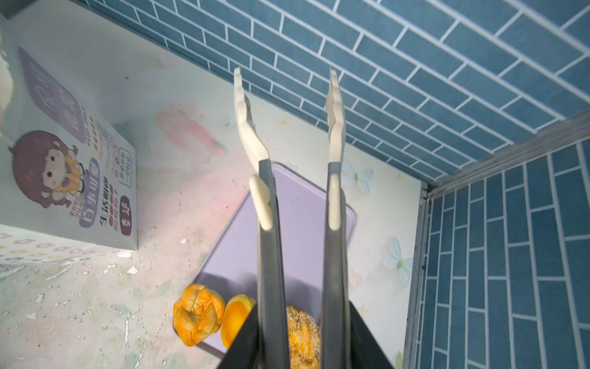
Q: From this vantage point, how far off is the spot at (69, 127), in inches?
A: Estimated at 10.3 in.
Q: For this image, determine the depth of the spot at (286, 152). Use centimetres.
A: It's about 56.9 cm away.
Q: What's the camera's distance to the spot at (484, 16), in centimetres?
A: I'd say 32.6 cm.
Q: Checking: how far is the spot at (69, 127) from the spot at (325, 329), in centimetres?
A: About 37.7 cm.
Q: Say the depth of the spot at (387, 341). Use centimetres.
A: 48.8 cm.
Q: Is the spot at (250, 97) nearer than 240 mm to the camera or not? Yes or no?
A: No
